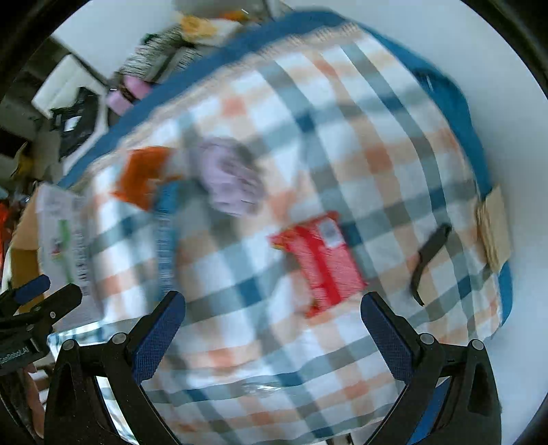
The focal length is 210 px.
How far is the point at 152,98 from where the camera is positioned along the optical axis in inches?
10.97

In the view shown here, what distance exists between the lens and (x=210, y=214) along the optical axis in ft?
0.794

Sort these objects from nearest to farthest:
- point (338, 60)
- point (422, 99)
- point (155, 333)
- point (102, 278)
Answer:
point (155, 333) → point (422, 99) → point (338, 60) → point (102, 278)

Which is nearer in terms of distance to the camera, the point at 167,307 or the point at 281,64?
the point at 167,307

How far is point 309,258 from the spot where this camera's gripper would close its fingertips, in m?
0.092

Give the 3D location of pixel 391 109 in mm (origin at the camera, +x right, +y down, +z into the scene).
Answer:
(158, -164, 215)

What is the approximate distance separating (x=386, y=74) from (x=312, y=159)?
0.190m

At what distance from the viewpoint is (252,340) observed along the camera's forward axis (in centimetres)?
22.4

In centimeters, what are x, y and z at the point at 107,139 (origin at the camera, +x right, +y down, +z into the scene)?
(-32.8, -18.4, 29.2)

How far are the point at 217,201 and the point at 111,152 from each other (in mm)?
266

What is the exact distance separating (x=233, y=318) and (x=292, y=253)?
102 mm

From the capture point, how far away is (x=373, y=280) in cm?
22.6

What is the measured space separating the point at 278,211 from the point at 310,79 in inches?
7.03

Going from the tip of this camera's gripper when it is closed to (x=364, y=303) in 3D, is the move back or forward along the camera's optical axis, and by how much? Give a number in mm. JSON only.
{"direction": "back", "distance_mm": 26}

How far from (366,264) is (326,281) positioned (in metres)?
0.058

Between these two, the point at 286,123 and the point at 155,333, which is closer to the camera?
the point at 155,333

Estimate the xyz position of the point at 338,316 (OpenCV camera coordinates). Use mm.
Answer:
(77, 100, 227)

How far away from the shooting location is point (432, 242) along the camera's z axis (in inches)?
8.32

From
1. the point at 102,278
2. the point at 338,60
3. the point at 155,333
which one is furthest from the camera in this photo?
the point at 102,278

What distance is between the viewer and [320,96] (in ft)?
0.714

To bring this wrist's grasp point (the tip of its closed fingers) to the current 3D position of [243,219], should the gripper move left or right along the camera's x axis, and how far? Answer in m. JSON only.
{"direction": "left", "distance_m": 0.034}

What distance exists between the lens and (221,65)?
0.253 m

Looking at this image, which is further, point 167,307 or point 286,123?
point 286,123

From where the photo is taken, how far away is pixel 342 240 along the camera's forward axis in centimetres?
21.3

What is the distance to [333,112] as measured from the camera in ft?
0.722

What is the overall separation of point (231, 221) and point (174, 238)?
7.8cm

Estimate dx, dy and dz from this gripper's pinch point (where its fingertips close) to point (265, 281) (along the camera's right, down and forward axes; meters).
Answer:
(-0.010, 0.019, 0.101)
